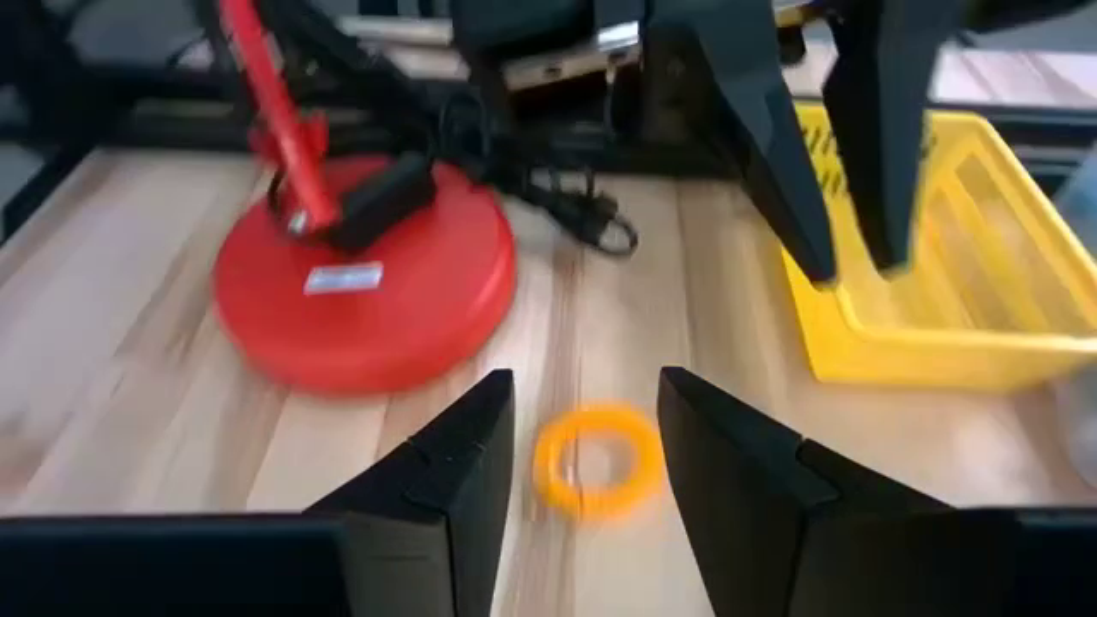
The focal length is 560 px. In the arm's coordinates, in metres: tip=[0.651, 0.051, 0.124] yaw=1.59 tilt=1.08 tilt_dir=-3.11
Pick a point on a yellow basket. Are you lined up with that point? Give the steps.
Yellow basket: pixel (947, 257)
Where the gripper would land if lowered vertically: (585, 577)
Error right in the picture ≈ 0.201 m
Error up in the picture ≈ 0.154 m
Picture right, in the arm's axes = (cos(yaw), sin(yaw)) = (cos(1.59), sin(1.59)) = (-0.019, 1.000)
Picture up, in the arm's axes = (-sin(yaw), cos(yaw)) = (-1.000, -0.019)
Move = error right × picture right + error up × picture up = 0.201 × (-0.019, 1.000) + 0.154 × (-1.000, -0.019) = (-0.158, 0.198) m
Target = tip + move = (0.651, 0.051) + (-0.158, 0.198) = (0.493, 0.249) m
Length of the move = √((-0.158)² + 0.198²) = 0.253 m
Lined up (within 0.02 m)? 0.253 ≥ 0.02, so no
